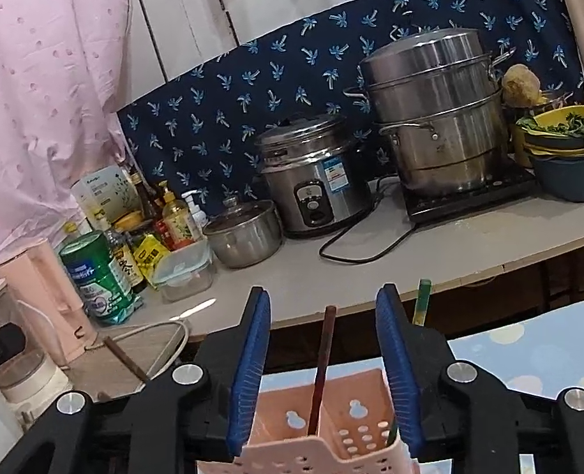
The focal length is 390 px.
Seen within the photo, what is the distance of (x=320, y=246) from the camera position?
0.889 meters

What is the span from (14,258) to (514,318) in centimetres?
100.3

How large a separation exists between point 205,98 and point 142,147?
299 millimetres

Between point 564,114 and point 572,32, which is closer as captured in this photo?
point 564,114

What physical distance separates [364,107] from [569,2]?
667 millimetres

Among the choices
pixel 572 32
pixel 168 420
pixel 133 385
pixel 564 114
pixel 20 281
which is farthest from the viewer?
pixel 572 32

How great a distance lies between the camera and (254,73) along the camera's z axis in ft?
3.507

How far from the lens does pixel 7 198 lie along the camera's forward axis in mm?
749

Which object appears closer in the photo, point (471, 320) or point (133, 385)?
point (133, 385)

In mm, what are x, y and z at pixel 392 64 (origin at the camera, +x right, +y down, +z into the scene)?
(190, -328, 685)

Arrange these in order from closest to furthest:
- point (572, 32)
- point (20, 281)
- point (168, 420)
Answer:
point (168, 420)
point (20, 281)
point (572, 32)

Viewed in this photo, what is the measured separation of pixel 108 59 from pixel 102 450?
132.3 centimetres

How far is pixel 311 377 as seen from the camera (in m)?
0.545

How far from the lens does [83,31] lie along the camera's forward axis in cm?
98.5

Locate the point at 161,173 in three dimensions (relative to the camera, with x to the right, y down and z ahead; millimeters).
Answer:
(-444, -208, 1274)

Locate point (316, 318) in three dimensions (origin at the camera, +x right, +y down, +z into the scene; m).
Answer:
(0.039, 0.134, 0.638)

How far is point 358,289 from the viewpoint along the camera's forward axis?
0.659 meters

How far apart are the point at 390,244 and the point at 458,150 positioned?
228 millimetres

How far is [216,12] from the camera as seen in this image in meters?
1.116

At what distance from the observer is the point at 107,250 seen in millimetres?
854

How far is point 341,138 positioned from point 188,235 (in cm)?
51.1

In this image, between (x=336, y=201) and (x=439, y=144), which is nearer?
(x=439, y=144)

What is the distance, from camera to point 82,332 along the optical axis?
72.5 cm
